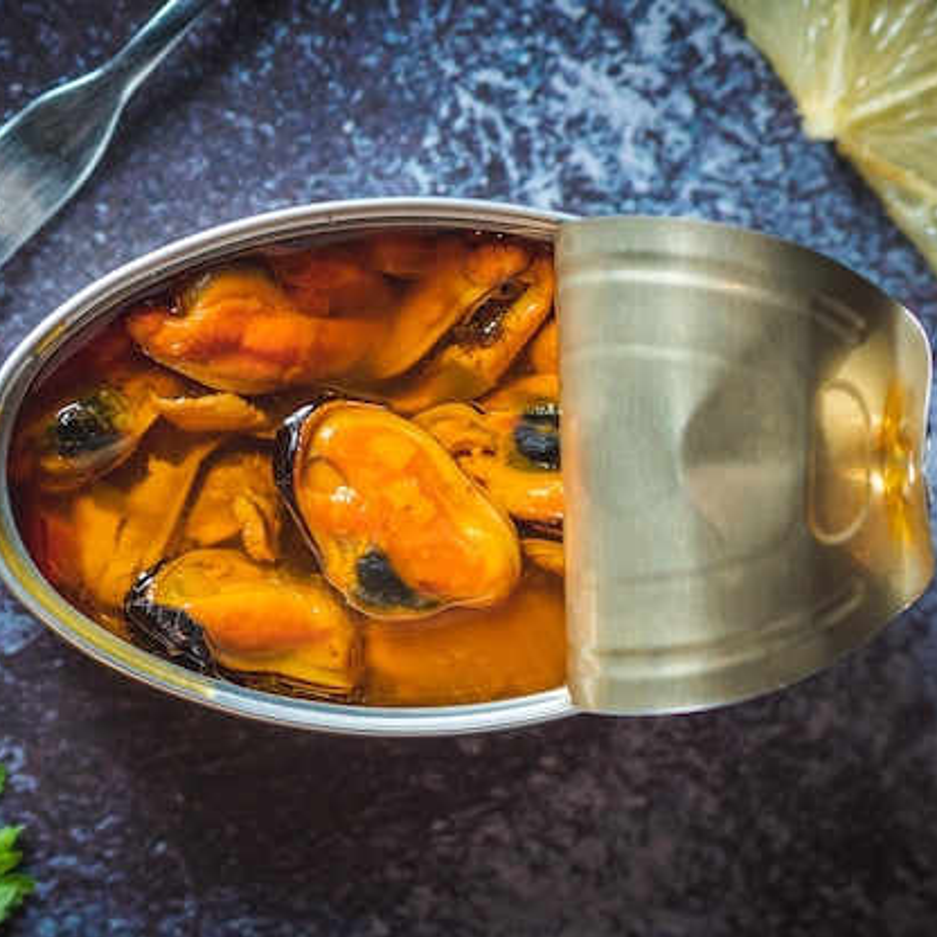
From this photo, how wide is the orange mussel at [393, 512]? About 0.8 in.
The shiny aluminum lid at [728, 460] — how wide is it in reality? About 1.9 in.
I'm wondering how far the shiny aluminum lid at [728, 460] is from the orange mussel at [393, 512]. About 1.6 in.
how far away is the shiny aluminum lid at [728, 460] from the camera in this shot About 8.8 in.
How long is the orange mussel at [393, 512], measured along its longest visible side? About 1.2 in.
Let me know the depth of the orange mussel at [393, 512]. About 9.6 in.
